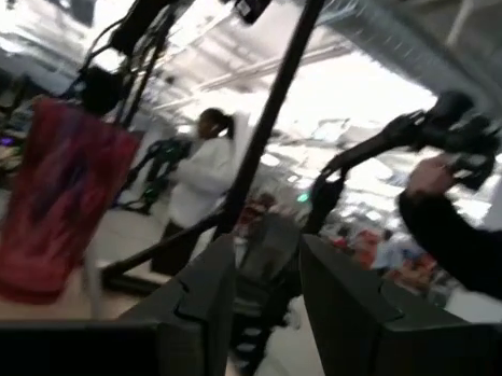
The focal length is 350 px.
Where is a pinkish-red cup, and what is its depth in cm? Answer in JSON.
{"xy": [57, 199], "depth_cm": 27.0}
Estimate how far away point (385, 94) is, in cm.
419.0
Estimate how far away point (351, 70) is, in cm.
413.9
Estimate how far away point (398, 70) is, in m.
3.26
